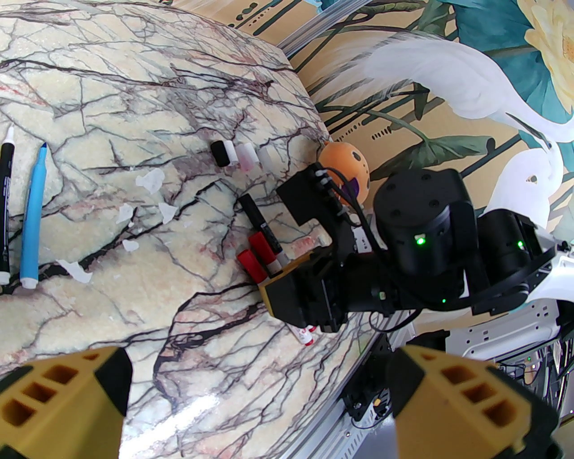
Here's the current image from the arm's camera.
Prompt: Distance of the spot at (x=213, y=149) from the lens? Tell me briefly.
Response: The spot at (x=213, y=149) appears at a camera distance of 14.1 in.

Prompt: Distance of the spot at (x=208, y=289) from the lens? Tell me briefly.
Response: The spot at (x=208, y=289) appears at a camera distance of 11.2 in.

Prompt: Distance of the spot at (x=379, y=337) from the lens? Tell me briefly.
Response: The spot at (x=379, y=337) appears at a camera distance of 19.4 in.

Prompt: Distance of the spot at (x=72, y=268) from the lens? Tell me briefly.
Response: The spot at (x=72, y=268) appears at a camera distance of 7.7 in.

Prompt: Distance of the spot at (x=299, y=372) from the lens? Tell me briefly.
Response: The spot at (x=299, y=372) appears at a camera distance of 12.9 in.

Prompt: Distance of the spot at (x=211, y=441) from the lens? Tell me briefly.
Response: The spot at (x=211, y=441) appears at a camera distance of 8.4 in.

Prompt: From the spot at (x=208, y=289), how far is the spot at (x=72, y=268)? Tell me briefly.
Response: The spot at (x=208, y=289) and the spot at (x=72, y=268) sit about 5.3 in from each other.

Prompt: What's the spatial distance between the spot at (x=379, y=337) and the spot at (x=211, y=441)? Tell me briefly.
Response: Measured point to point, the spot at (x=379, y=337) and the spot at (x=211, y=441) are 15.3 in apart.

